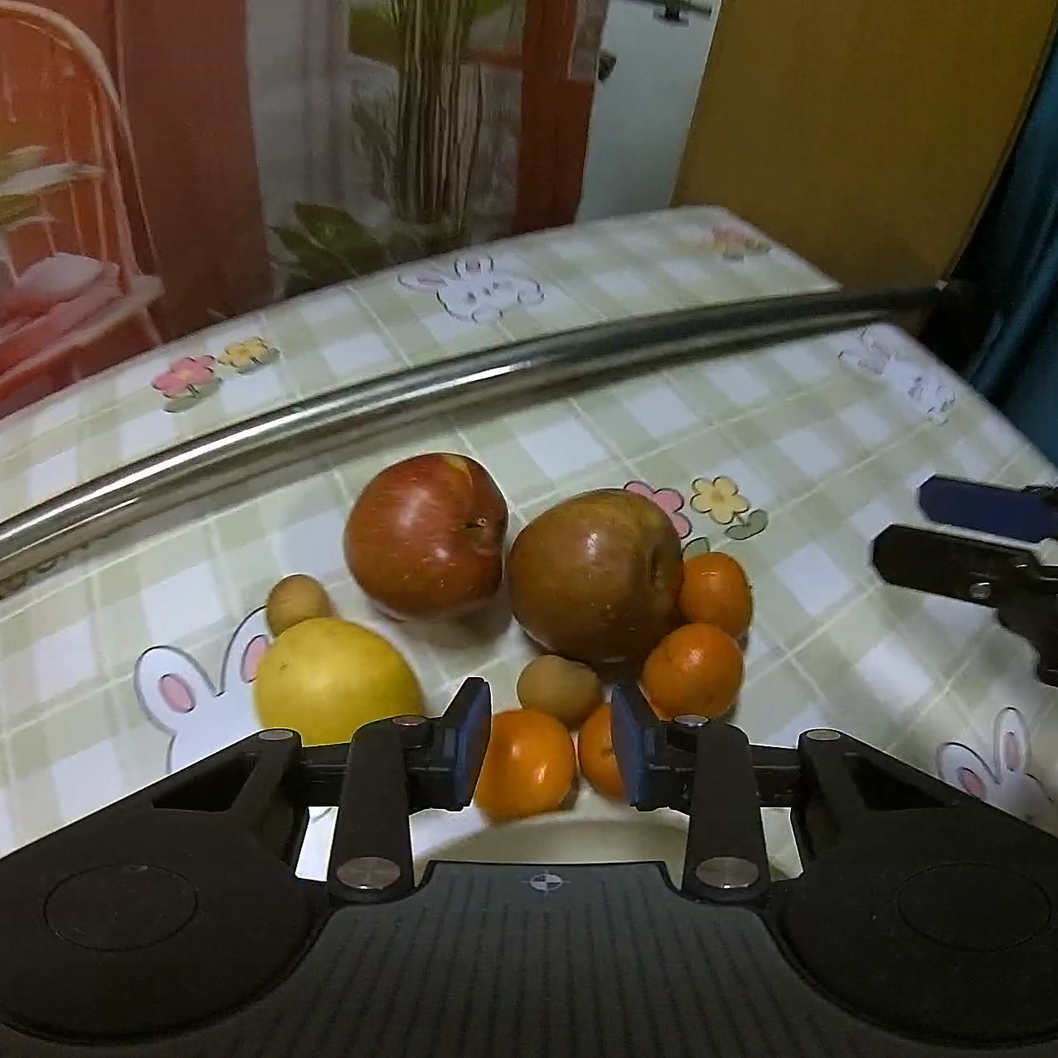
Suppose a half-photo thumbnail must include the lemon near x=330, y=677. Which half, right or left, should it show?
Left
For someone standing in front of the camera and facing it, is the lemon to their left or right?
Right
